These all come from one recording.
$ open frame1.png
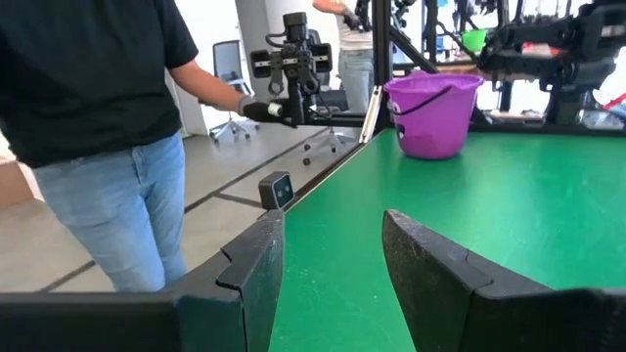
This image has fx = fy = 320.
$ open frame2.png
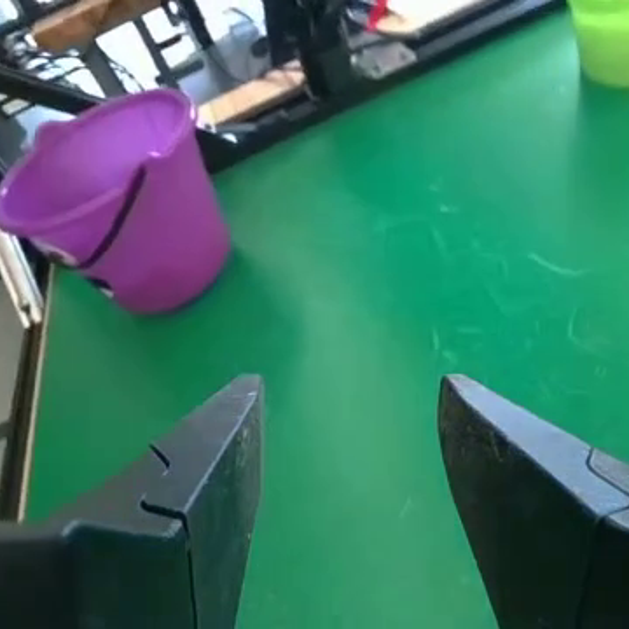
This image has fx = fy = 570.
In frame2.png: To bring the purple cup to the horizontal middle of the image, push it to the right.
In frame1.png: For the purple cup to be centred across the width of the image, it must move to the left.
